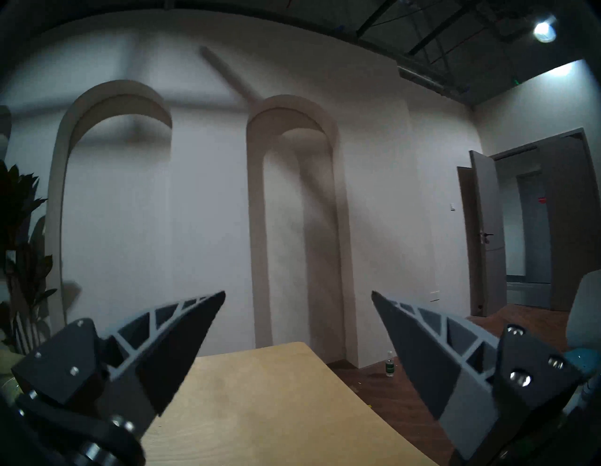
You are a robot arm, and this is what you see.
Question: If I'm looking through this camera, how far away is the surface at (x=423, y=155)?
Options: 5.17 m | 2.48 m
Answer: 2.48 m

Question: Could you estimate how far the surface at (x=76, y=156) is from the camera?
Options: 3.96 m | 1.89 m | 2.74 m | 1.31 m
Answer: 1.31 m

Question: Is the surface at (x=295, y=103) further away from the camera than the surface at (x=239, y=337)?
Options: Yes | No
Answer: Yes

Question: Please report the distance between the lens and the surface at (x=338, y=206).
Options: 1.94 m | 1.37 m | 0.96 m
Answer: 1.94 m

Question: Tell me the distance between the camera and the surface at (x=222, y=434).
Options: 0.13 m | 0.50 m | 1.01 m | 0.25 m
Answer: 0.25 m

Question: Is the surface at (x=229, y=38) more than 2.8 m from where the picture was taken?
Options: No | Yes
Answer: No

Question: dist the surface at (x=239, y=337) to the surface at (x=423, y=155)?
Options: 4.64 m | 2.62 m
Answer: 2.62 m

